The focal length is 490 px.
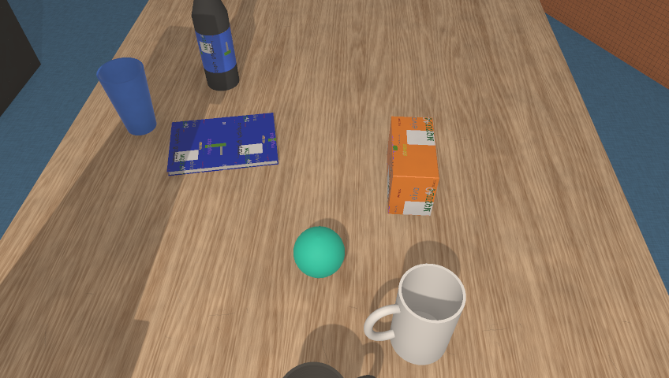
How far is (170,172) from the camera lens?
2.493 ft

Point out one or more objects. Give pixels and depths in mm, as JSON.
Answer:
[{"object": "box", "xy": [411, 166], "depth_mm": 663}, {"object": "ball", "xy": [319, 252], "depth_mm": 597}, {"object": "mug", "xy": [427, 302], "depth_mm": 586}, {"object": "cup", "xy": [128, 94], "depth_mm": 753}]

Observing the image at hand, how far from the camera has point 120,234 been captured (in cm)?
69.0

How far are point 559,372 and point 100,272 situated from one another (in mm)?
585

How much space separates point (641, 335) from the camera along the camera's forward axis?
59.1 cm

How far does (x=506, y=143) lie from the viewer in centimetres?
81.3

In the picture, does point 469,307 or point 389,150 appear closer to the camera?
point 469,307

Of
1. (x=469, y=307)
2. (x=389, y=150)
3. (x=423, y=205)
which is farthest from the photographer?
(x=389, y=150)

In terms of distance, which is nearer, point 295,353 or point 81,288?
point 295,353

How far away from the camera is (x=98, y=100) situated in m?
0.886

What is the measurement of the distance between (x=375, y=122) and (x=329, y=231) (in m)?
0.297

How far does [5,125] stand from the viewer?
2220 mm

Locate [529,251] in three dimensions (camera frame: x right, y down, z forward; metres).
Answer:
(0.269, 0.086, 0.671)

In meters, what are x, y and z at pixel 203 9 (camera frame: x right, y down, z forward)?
(-0.211, -0.292, 0.790)

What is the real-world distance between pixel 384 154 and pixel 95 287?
46.2 cm

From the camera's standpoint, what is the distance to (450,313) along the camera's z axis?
557 millimetres

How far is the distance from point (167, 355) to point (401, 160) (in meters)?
0.385

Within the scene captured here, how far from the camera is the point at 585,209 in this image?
0.721 m
